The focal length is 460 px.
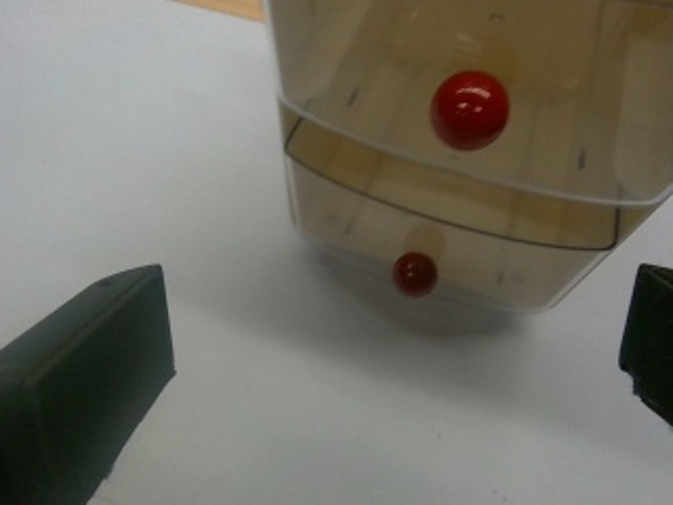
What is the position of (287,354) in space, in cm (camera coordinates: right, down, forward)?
(-2.3, 4.8, 21.6)

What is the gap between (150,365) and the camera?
0.271 feet

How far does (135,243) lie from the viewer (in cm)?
24.6

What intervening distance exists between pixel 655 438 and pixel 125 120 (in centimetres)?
33.2

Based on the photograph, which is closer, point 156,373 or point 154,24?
point 156,373

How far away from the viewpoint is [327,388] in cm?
20.8

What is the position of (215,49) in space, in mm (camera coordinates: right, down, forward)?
(-84, -142, 322)

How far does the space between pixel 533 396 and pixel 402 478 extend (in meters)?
0.07

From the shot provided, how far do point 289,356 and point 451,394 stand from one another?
0.08 m

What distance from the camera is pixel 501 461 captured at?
0.19 meters

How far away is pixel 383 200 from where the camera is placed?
160 millimetres

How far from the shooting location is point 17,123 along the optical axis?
0.945 ft

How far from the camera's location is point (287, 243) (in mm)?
246

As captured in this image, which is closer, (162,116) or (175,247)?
(175,247)

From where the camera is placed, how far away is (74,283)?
9.25 inches

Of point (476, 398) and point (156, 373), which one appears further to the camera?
point (476, 398)

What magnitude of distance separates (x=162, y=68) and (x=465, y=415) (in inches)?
11.25

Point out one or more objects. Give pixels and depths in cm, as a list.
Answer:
- larger red knob (470,108): 9.8 cm
